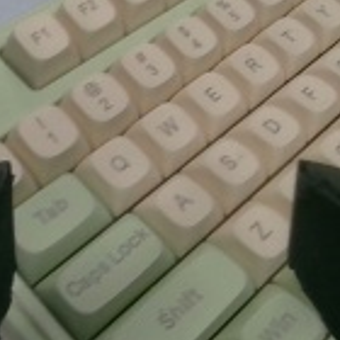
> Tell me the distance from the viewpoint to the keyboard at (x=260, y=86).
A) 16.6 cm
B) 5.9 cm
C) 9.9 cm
A
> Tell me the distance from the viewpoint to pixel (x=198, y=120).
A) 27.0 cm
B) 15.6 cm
B
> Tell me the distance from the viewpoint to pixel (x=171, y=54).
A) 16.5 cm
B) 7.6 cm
A
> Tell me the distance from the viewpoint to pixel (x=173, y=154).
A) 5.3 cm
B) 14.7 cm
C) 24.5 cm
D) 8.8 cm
B
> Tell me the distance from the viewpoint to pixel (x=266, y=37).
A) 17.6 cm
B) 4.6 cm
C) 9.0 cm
A
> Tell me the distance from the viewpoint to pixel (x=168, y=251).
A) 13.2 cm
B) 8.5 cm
A
